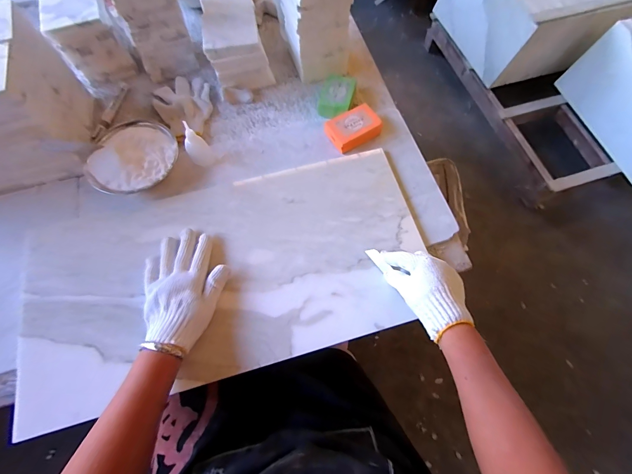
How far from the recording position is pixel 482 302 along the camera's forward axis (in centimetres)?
135.6

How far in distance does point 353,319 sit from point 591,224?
4.905 feet

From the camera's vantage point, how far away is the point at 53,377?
448 millimetres

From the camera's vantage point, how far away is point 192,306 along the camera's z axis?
43.9 centimetres

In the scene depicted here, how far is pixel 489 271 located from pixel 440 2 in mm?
1467

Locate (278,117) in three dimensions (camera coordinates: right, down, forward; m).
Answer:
(-0.075, -0.245, 0.646)

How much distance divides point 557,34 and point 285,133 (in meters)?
1.450

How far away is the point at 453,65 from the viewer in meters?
1.687

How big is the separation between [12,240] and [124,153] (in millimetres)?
233

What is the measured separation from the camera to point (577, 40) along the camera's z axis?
4.446 feet

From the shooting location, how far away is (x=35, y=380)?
17.68 inches

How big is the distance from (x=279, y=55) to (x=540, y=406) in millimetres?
1528

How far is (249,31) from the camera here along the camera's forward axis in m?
0.588

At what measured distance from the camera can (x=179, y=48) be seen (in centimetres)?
65.7

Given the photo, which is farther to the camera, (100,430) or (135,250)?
(135,250)

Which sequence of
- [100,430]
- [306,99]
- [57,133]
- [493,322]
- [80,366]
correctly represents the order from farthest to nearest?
1. [493,322]
2. [306,99]
3. [57,133]
4. [80,366]
5. [100,430]

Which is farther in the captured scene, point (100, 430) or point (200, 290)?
point (200, 290)

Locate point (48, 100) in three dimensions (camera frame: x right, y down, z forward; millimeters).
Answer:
(-434, -222, 531)

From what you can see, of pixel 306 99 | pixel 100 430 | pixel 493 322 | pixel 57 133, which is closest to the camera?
pixel 100 430

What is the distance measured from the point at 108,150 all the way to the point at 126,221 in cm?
12.7

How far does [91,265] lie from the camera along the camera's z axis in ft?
1.672

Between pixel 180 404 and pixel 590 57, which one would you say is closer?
pixel 180 404

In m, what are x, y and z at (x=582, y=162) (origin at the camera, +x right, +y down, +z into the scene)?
(1.289, -0.362, 1.469)
